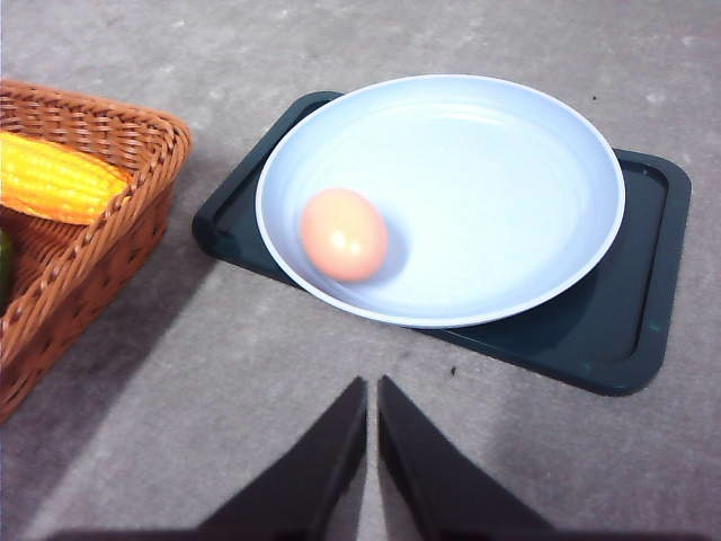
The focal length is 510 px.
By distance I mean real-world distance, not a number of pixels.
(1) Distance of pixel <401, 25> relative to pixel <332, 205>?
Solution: 26.8 cm.
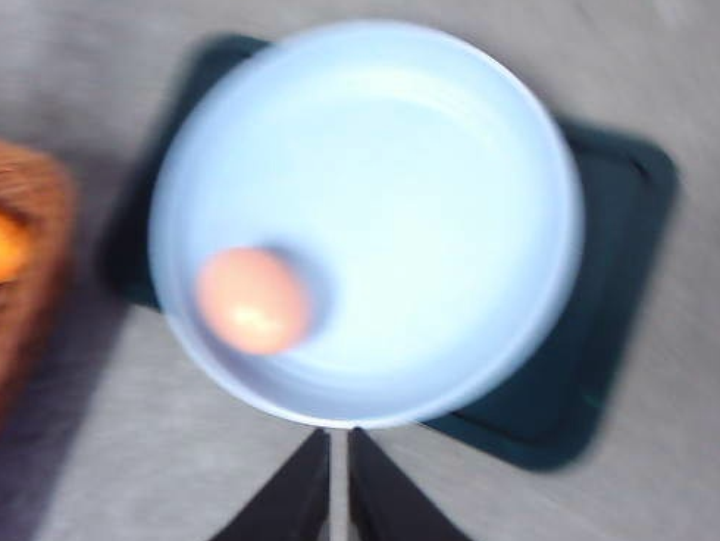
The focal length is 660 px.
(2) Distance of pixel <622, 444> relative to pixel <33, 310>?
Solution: 27.0 cm.
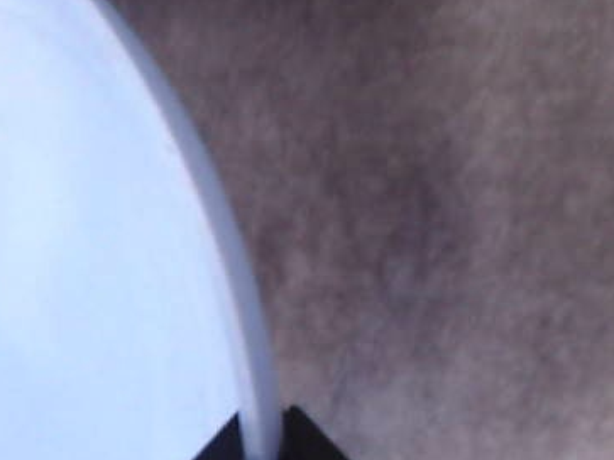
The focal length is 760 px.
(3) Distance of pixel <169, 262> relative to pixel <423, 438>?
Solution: 10.2 cm.
